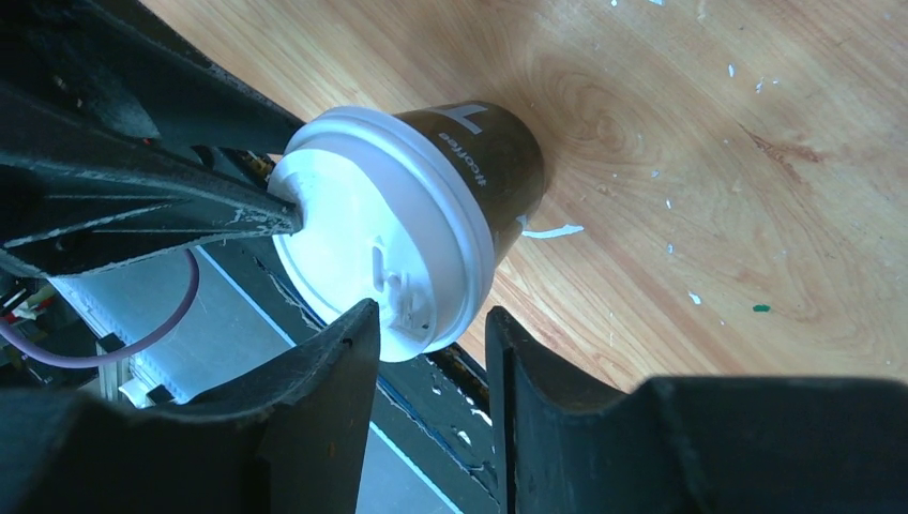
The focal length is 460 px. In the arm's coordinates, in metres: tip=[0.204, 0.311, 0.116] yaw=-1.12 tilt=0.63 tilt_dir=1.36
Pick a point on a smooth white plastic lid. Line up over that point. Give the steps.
Smooth white plastic lid: at (392, 241)
Where the gripper would land: (431, 310)
Gap right in the image ≈ -0.007 m
Gap up in the image ≈ 0.027 m
Image right, in the arm's axes = (cos(yaw), sin(yaw)) = (cos(-1.12), sin(-1.12)) = (0.436, -0.900)
Image up, in the arm's axes = (-sin(yaw), cos(yaw)) = (0.900, 0.436)
Move = gap right × image right + gap up × image up = -0.007 × (0.436, -0.900) + 0.027 × (0.900, 0.436) = (0.021, 0.018) m
Target = tip + move = (0.204, 0.311) + (0.021, 0.018) = (0.225, 0.329) m
Distance to move = √(0.021² + 0.018²) = 0.028 m
Already lined up (within 0.02 m)? 0.028 ≥ 0.02, so no
